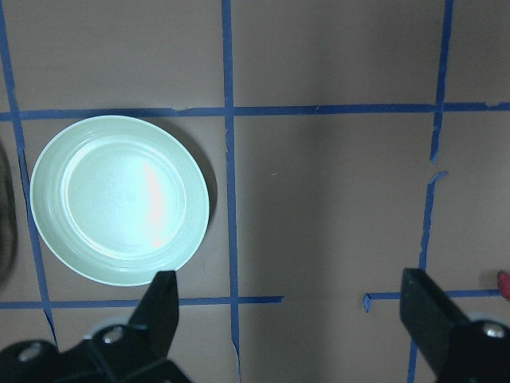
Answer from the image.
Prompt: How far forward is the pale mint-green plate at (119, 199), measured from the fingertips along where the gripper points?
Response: Around 27.6 centimeters to go.

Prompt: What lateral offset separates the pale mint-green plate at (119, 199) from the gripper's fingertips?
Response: Approximately 18.5 centimeters left.

